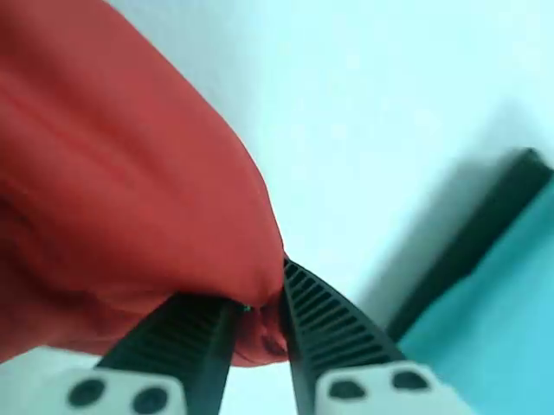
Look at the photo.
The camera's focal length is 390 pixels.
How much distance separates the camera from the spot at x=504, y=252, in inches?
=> 5.8 in
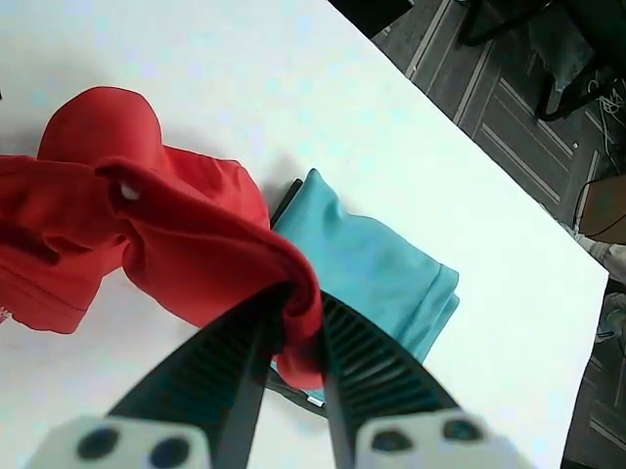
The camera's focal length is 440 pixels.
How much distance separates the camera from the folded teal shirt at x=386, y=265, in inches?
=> 14.3 in
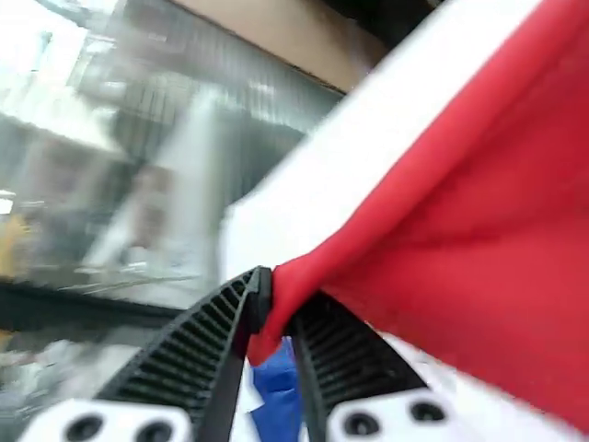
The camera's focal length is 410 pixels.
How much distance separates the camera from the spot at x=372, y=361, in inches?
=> 3.6 in
